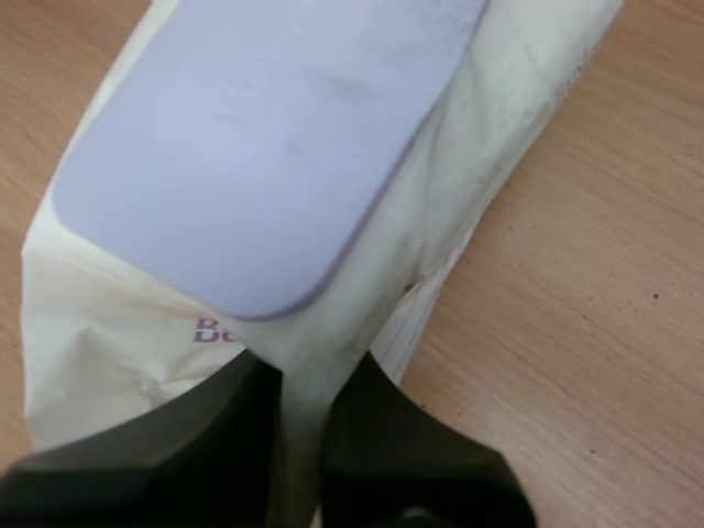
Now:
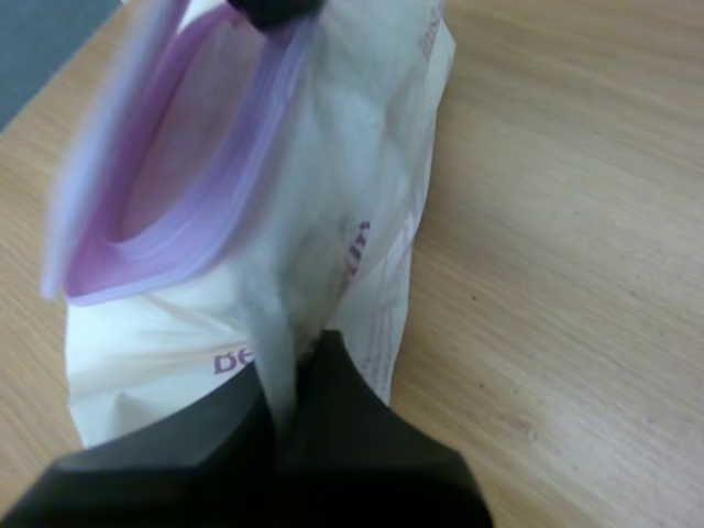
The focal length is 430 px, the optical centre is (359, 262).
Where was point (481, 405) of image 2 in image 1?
hidden
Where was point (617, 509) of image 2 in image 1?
out of view
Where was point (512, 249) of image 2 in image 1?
[466, 259]
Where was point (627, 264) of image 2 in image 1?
[580, 285]
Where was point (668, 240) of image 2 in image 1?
[621, 264]
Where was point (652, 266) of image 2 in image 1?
[604, 290]
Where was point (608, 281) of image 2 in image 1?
[561, 301]
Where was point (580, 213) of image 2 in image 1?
[537, 228]
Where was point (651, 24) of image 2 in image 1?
[617, 44]
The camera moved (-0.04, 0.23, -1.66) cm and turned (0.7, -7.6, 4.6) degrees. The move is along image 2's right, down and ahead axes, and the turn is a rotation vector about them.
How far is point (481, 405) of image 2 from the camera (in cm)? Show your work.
Match in image 1: hidden, so can't triangulate
Estimated depth ≈ 14.8 cm
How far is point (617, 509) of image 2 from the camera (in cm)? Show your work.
Match in image 1: out of view, so can't triangulate
Estimated depth ≈ 12.9 cm
